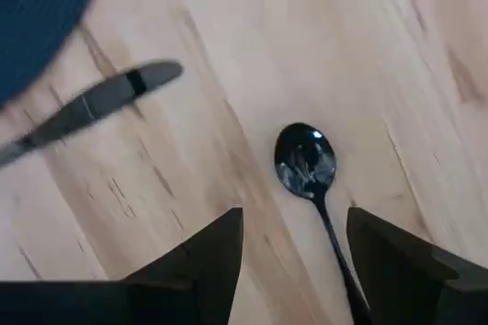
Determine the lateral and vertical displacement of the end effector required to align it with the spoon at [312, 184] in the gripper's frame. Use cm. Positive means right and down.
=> 1.9, 2.2
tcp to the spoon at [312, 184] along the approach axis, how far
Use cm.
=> 8.1
